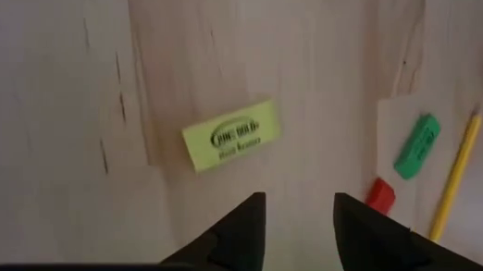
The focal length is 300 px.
Operator: To find the green eraser at pixel (427, 129) in the image after spotting the yellow eraser at pixel (221, 139), should I look left or right?
A) left
B) right
Robot: B
Operator: If this image were rotated 180 degrees, on which side of the yellow eraser at pixel (221, 139) would the green eraser at pixel (427, 129) be, left or right?
A) left
B) right
Robot: A
Operator: Under the convention that brightness falls off with distance from the lens in a depth image, which object shows up more dimly, the green eraser at pixel (427, 129) or the yellow eraser at pixel (221, 139)?
A) the green eraser
B) the yellow eraser
Robot: A
